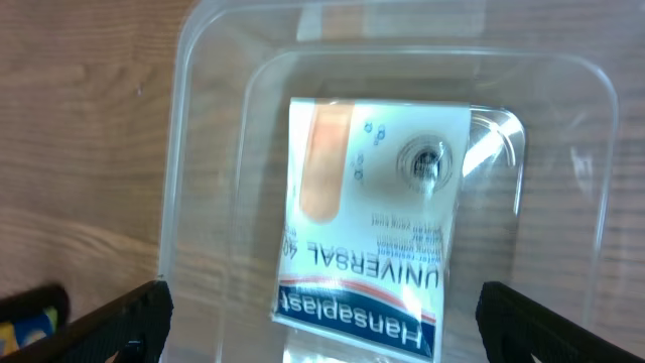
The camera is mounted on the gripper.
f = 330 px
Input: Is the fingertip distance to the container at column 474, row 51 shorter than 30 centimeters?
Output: Yes.
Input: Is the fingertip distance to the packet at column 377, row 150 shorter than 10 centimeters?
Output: Yes.
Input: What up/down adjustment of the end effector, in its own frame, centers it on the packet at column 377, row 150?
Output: 2.6 centimeters up.
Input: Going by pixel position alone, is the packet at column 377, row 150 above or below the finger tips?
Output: Above.
